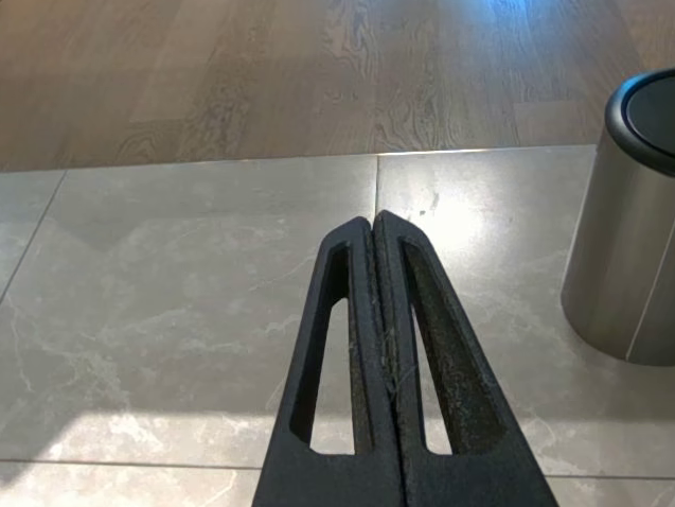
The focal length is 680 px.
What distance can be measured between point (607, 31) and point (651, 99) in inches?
27.71

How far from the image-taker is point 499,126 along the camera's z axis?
4.023 feet

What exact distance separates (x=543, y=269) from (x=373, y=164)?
350 millimetres

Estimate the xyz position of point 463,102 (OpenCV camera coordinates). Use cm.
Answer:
(23.5, -28.1, 128.6)

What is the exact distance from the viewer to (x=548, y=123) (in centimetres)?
121.6

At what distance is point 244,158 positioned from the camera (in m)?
1.242

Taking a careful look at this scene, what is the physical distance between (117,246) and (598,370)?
2.478ft

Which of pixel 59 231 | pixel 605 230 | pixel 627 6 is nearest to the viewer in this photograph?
pixel 605 230

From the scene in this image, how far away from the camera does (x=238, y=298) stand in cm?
101.6

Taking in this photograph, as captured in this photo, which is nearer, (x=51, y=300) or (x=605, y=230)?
(x=605, y=230)

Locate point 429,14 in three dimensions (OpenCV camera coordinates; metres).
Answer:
(0.202, -0.523, 1.512)

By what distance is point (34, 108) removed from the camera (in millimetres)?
1428

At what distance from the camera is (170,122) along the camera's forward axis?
1.339m

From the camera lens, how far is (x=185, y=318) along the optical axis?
1002mm

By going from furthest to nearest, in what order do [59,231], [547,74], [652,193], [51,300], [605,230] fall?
[547,74], [59,231], [51,300], [605,230], [652,193]

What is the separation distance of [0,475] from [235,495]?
12.57 inches

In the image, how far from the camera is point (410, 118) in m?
1.268

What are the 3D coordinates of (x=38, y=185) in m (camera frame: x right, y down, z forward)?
(-0.554, -0.126, 1.252)

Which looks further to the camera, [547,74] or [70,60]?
[70,60]

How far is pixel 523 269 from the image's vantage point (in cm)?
99.7

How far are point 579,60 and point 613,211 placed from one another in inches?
26.33

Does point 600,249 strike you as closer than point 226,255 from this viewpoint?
Yes

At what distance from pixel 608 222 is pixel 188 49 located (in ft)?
3.494
